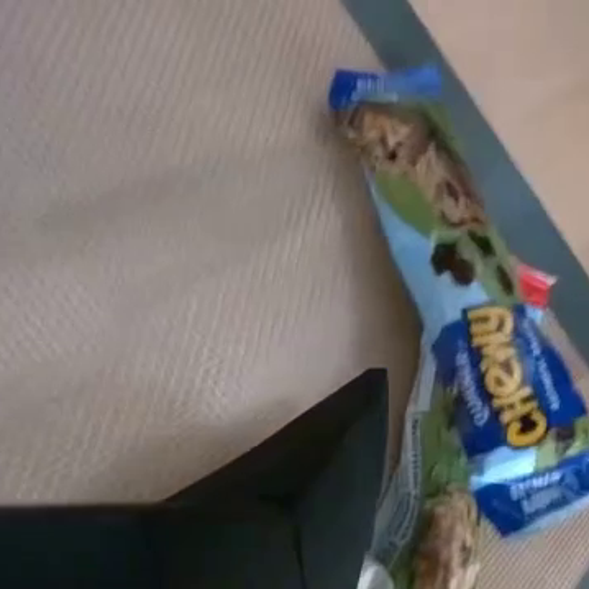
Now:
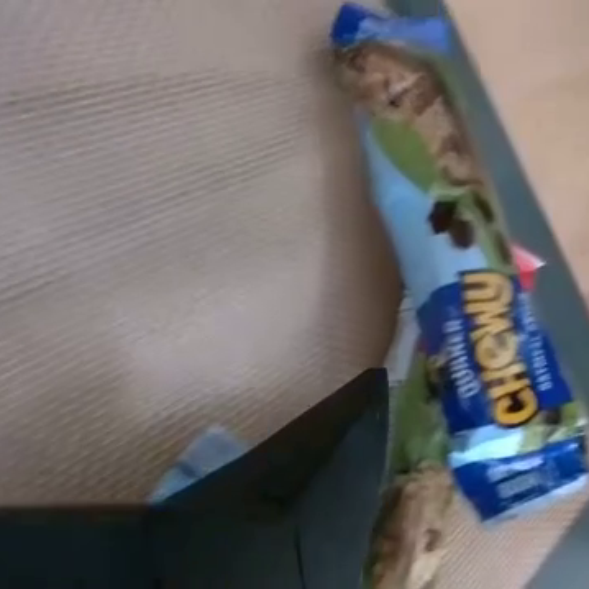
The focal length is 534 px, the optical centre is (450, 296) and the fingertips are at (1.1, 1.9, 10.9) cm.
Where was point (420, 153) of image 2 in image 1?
[418, 200]
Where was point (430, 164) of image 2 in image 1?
[428, 210]
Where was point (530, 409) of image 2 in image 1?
[541, 429]
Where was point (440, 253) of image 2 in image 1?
[445, 292]
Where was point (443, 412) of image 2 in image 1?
[461, 439]
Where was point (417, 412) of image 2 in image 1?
[440, 440]
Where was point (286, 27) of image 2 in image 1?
[288, 101]
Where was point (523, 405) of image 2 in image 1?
[534, 426]
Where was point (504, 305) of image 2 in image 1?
[507, 335]
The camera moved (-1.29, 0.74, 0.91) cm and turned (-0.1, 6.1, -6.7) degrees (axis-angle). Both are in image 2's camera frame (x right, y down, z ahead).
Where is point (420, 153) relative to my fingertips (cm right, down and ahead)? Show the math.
In image 1: (418, 200)
Lens distortion: small
Corrected for the turn = (418, 200) rotated by (0.1, -6.1, 6.7) degrees = (372, 192)
Disparity in x = 372 − 420 = -48 px
Pixels from centre = 372 − 450 = -78 px
Depth = (focal length × move right − pixels from centre × move ahead) / disparity = (534 × (-1.29) − (-78) × 0.91) / (-48) = (-688.86 − (-70.98)) / (-48) = -617.88 / (-48) = 12.9 cm
Right of the camera = (x − centre x) × depth / focal length = (420 − 450) × 12.9 / 534 = -0.7 cm
Down from the camera = (y − centre y) × depth / focal length = (153 − 296) × 12.9 / 534 = -3.5 cm
From the fingertips = (right, down, depth) − fingertips = (-0.7, -3.5, 12.9) − (1.1, 1.9, 10.9) = (-1.8, -5.4, 2.0) cm
Between the fingers? no
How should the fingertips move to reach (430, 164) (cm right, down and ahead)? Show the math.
In image 1: (428, 210)
Lens distortion: small
Corrected for the turn = (428, 210) rotated by (0.1, -6.1, 6.7) degrees = (381, 203)
Disparity in x = 381 − 430 = -49 px
Pixels from centre = 381 − 450 = -69 px
Depth = (focal length × move right − pixels from centre × move ahead) / disparity = (534 × (-1.29) − (-69) × 0.91) / (-49) = (-688.86 − (-62.79)) / (-49) = -626.07 / (-49) = 12.8 cm
Right of the camera = (x − centre x) × depth / focal length = (430 − 450) × 12.8 / 534 = -0.5 cm
Down from the camera = (y − centre y) × depth / focal length = (164 − 296) × 12.8 / 534 = -3.2 cm
From the fingertips = (right, down, depth) − fingertips = (-0.5, -3.2, 12.8) − (1.1, 1.9, 10.9) = (-1.6, -5.1, 1.9) cm
Between the fingers? no
